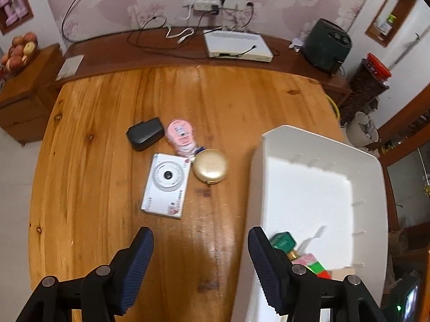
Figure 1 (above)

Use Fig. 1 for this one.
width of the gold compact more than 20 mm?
Yes.
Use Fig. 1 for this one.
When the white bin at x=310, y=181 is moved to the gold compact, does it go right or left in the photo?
left
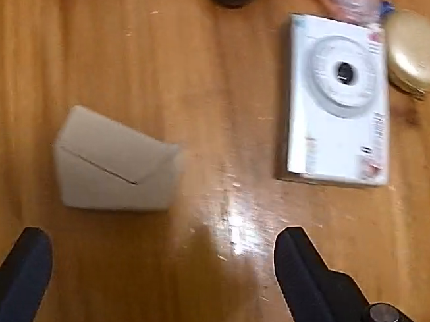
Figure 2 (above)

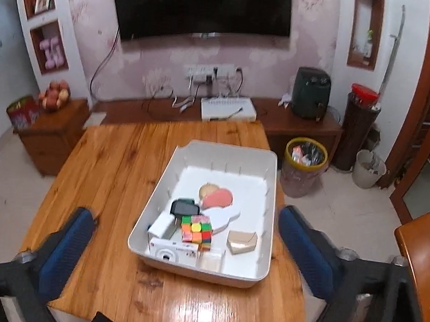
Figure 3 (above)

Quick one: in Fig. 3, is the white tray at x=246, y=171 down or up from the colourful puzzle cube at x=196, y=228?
up
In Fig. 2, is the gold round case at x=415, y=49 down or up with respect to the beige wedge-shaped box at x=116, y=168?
up
